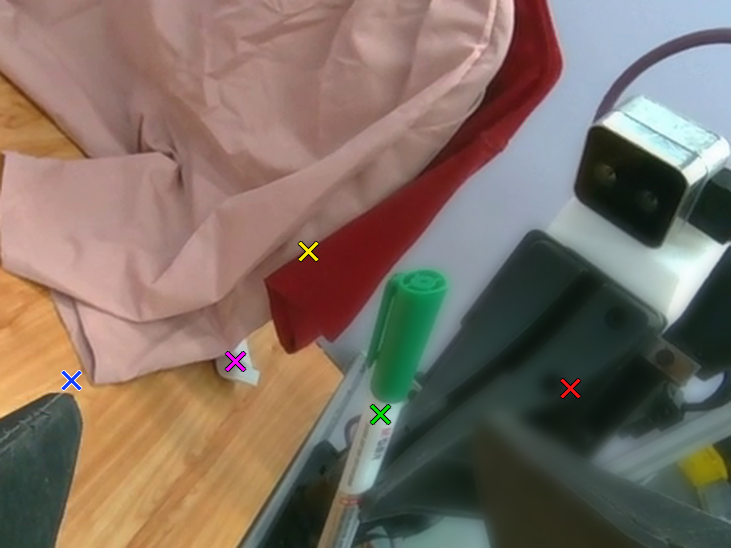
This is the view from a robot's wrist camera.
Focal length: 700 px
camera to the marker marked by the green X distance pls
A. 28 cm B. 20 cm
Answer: B
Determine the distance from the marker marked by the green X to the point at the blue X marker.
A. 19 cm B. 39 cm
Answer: B
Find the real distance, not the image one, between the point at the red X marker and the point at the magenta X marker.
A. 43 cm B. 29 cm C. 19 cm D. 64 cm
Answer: A
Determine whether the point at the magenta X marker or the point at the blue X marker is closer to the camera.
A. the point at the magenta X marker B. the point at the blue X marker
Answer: B
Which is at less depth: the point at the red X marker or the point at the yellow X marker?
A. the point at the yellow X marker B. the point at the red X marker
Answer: B
